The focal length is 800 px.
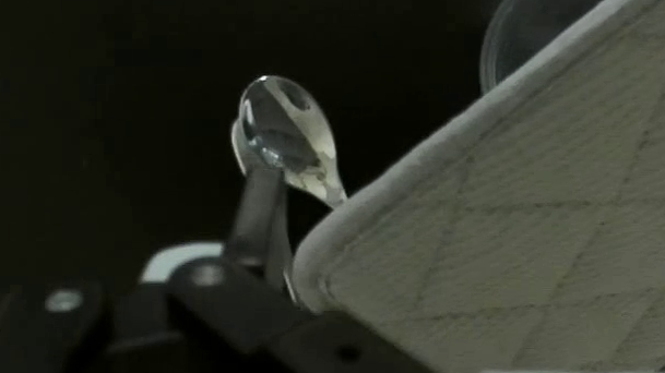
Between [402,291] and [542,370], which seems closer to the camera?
[402,291]

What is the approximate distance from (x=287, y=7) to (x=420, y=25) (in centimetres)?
5.9

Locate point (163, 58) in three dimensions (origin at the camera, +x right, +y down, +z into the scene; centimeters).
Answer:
(-7.0, -5.3, 32.9)

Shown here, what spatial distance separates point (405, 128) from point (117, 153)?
12.2 centimetres

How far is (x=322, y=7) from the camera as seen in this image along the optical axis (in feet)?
1.11

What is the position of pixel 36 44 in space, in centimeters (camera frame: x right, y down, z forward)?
(-11.9, -5.8, 32.1)

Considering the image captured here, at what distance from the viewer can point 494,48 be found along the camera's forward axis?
1.058ft

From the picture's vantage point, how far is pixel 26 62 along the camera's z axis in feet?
1.05

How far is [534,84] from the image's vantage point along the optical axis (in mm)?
209

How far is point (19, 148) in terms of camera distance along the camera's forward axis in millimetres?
323

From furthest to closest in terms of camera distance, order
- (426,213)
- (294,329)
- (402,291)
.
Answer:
(402,291) > (426,213) > (294,329)

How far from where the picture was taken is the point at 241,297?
0.11 metres

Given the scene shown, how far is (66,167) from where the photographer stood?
327mm

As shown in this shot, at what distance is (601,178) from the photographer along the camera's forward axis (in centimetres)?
23.7

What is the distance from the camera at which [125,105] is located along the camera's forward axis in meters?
0.33

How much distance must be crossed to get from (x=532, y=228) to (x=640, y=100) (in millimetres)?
51

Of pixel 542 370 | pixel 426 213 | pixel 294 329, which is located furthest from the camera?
pixel 542 370

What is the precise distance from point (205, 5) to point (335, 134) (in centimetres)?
7.7

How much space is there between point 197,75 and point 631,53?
7.22 inches

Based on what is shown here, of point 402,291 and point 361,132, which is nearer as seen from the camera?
point 402,291

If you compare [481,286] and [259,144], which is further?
[259,144]

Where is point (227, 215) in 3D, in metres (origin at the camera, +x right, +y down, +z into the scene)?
(-0.044, 0.012, 0.338)
